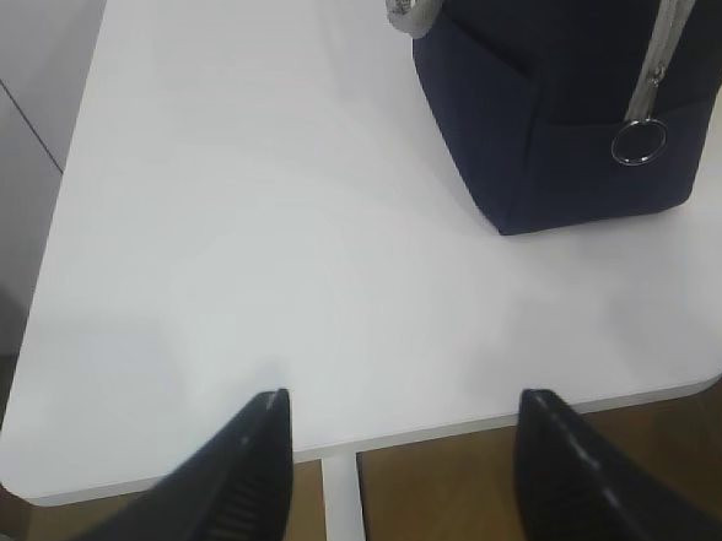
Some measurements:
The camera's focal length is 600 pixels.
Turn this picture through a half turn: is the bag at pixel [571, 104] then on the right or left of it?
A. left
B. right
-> A.
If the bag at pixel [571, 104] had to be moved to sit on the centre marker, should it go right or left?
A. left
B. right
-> A.
